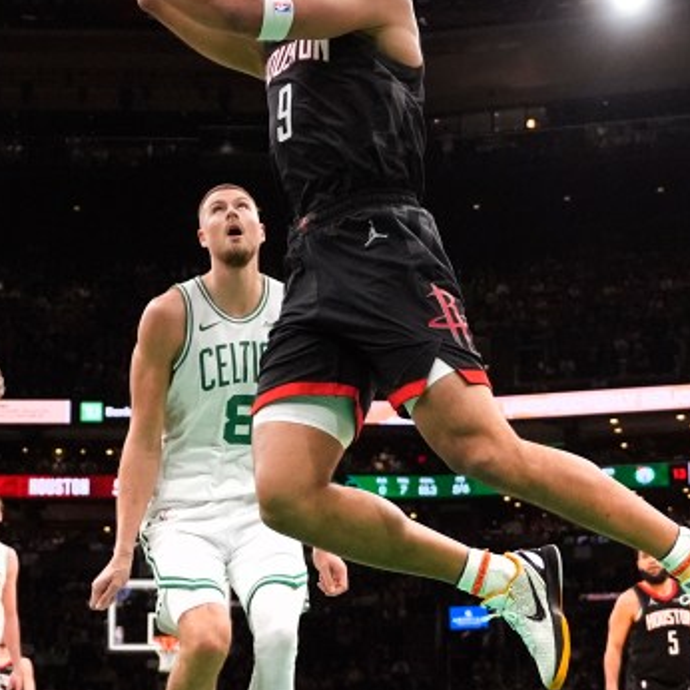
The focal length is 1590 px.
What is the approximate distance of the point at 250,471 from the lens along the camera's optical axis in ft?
22.0

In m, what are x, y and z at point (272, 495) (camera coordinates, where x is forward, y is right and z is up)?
(4.66, -0.21, -0.44)

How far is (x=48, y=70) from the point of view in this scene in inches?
1293

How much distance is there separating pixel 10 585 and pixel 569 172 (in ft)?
83.5

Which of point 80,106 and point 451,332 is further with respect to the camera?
point 80,106

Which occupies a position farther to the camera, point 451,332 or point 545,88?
point 545,88

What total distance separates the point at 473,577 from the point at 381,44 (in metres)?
1.69

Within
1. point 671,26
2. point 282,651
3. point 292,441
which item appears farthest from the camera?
point 671,26

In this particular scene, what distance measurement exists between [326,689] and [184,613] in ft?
88.8

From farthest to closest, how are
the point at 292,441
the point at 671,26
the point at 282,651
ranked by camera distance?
the point at 671,26 → the point at 282,651 → the point at 292,441

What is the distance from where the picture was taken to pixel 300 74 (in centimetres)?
499

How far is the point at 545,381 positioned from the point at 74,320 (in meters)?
10.2

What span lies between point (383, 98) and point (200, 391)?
225cm

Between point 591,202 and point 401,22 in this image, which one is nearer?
point 401,22

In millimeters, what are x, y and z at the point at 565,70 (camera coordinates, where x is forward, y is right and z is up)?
(33336, 4610, 5737)

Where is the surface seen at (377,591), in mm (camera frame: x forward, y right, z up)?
(35088, 722, -5412)

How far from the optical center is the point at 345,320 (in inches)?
185

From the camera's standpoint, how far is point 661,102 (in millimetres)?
33172

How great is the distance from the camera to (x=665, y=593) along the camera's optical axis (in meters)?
12.2

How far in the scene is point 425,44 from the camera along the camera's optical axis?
33.1 m

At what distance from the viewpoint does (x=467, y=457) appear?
461 centimetres

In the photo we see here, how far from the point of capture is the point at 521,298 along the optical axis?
3512 centimetres

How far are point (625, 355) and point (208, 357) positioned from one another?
26825 millimetres
